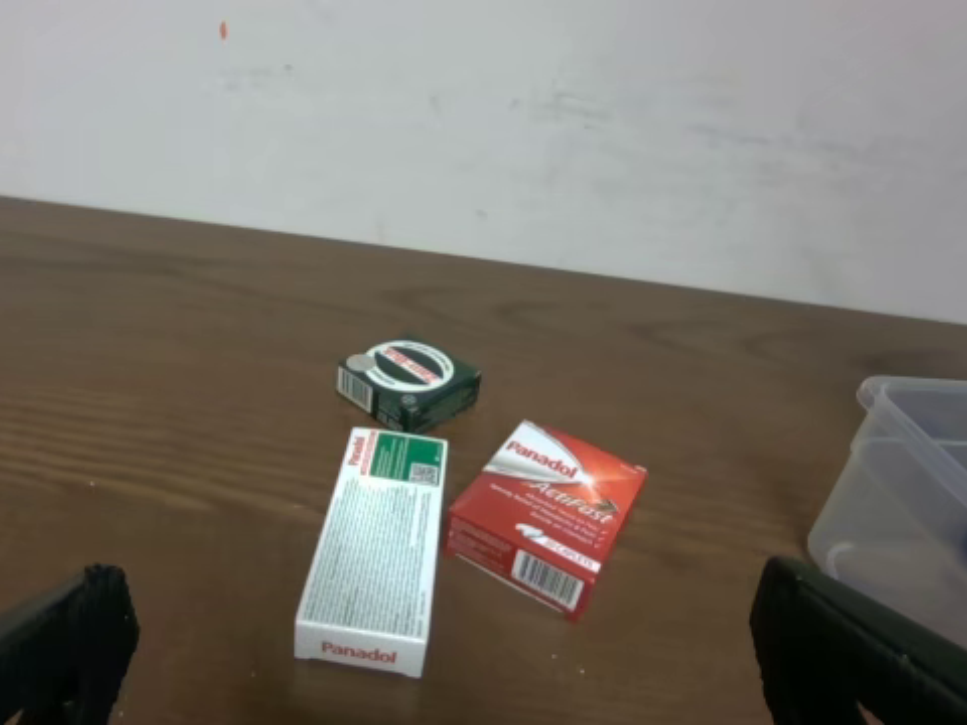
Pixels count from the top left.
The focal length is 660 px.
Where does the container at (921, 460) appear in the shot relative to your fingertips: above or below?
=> Above.
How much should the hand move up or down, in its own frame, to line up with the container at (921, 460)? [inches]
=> 2.9 in down.
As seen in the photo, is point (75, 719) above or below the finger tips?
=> Below.
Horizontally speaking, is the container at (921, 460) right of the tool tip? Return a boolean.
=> True
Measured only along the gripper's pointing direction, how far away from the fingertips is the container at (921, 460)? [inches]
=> 5.5 in.
